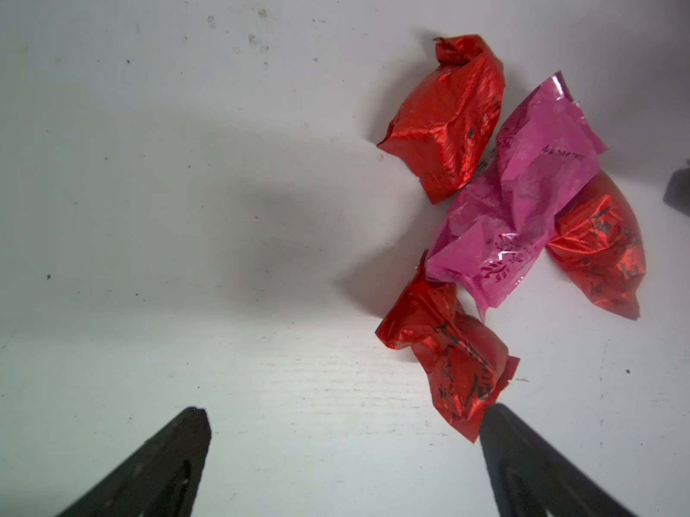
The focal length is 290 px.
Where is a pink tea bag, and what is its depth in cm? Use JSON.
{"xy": [491, 239], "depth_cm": 14.5}
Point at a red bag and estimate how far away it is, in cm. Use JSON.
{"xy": [594, 246], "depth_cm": 17.6}
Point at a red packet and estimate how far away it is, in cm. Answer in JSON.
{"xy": [442, 126], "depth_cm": 14.8}
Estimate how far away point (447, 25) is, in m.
0.178
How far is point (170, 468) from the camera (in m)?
0.076
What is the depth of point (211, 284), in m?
0.160
